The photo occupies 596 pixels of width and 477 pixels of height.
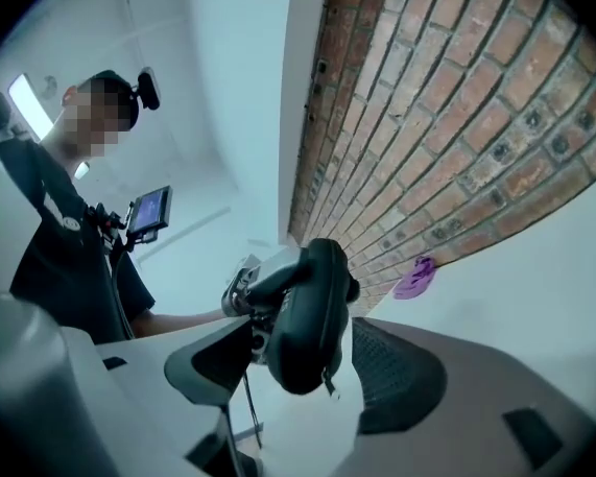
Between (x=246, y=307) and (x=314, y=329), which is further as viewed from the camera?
(x=246, y=307)

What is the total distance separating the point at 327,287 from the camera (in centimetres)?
10.6

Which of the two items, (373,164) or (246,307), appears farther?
(373,164)

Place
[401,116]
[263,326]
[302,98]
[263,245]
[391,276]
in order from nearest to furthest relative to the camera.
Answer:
[263,326]
[401,116]
[302,98]
[391,276]
[263,245]

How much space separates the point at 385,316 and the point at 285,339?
41.6 centimetres

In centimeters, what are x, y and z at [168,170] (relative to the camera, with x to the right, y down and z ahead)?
(-185.0, -97.5, 178.7)

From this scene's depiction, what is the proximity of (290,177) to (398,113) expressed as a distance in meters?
0.560

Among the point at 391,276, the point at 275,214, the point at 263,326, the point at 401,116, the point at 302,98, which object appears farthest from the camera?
the point at 275,214

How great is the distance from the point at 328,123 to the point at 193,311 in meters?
1.715

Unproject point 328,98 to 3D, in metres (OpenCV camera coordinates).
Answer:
(0.096, -0.459, 0.411)

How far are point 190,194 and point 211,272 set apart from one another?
1036 mm

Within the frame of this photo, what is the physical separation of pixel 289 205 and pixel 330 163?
0.461 metres

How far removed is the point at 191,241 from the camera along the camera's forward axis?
4.890 ft

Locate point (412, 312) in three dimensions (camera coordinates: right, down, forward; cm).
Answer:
(27.3, 17.6, 30.1)

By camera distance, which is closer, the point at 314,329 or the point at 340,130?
the point at 314,329

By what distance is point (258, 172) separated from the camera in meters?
0.909

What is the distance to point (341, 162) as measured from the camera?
527 millimetres

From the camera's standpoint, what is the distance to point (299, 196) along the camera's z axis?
37.38 inches

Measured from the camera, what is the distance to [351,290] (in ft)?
0.463

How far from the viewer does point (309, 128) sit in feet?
1.850

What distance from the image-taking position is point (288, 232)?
1.481m

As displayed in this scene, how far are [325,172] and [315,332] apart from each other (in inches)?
25.69

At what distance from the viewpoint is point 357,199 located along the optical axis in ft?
1.827
